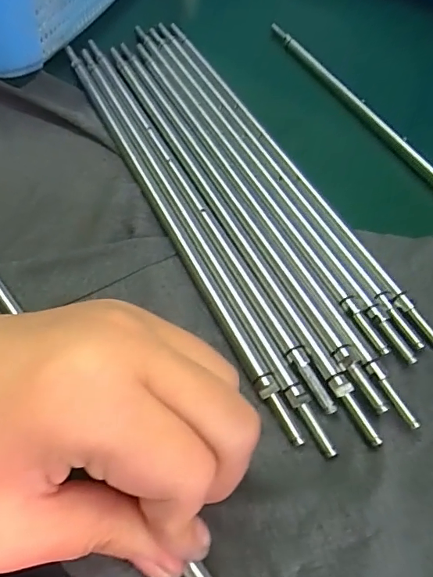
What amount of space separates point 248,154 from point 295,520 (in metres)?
0.173

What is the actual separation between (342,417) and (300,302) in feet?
0.157

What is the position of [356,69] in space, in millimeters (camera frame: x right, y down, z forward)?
(129, -202, 410)

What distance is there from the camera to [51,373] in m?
0.105

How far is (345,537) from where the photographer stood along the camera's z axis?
13.7cm

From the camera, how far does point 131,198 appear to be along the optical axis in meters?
0.223

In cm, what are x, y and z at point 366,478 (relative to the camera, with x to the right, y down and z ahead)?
(5.0, 6.3, 14.8)

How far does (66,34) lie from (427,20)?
27.1cm

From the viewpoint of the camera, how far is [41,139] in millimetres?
255

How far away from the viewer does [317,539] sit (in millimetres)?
136

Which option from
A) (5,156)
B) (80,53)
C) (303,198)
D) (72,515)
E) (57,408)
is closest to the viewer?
(57,408)

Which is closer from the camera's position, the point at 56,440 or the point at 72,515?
the point at 56,440

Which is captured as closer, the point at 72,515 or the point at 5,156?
the point at 72,515

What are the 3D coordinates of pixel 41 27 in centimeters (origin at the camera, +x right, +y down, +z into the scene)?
(-10.8, -16.1, 27.4)

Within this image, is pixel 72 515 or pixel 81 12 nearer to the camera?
pixel 72 515

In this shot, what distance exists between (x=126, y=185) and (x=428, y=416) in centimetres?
17.2

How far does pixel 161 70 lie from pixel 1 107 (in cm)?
9.8

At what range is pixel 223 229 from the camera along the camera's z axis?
20.5cm

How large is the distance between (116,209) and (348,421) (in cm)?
14.2

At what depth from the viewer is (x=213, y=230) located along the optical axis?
20.6 cm

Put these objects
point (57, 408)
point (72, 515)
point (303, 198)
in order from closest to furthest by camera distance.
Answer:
point (57, 408), point (72, 515), point (303, 198)

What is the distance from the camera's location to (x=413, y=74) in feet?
1.353

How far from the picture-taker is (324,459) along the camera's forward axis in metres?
0.155
